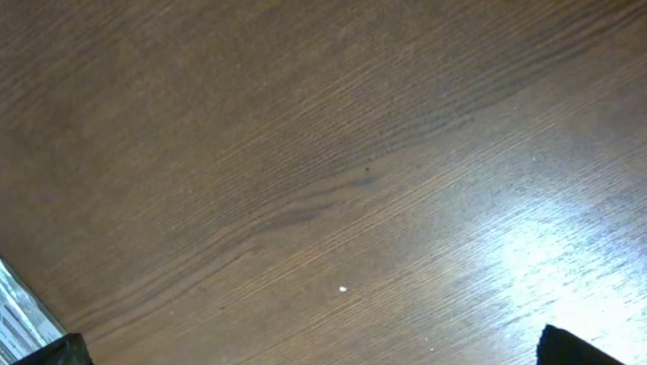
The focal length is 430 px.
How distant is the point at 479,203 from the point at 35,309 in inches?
13.31

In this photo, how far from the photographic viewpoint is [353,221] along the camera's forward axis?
1.019ft

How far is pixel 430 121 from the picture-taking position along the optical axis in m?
0.299

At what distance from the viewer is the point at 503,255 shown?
320 mm

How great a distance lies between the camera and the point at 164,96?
288 millimetres

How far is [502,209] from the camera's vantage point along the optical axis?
1.028 ft

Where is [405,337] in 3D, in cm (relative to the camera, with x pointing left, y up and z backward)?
(-6.2, -11.9, -33.0)

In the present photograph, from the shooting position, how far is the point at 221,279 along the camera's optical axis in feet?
1.032

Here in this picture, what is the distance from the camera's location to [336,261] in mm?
316

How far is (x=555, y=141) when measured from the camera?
12.04 inches

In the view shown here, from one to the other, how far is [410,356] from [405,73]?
0.210 meters

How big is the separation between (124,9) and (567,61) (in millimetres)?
293

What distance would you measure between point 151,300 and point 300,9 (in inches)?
9.18

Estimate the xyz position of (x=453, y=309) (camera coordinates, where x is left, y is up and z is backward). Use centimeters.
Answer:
(-9.7, -9.6, -32.7)

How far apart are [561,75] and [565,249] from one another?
12.3cm

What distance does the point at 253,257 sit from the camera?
312mm

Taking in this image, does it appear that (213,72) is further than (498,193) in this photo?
No

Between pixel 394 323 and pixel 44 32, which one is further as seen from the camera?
pixel 394 323

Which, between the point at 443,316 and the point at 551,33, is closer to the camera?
the point at 551,33

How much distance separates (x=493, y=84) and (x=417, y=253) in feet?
0.416

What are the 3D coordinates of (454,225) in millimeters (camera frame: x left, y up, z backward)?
(-93, -31, -314)
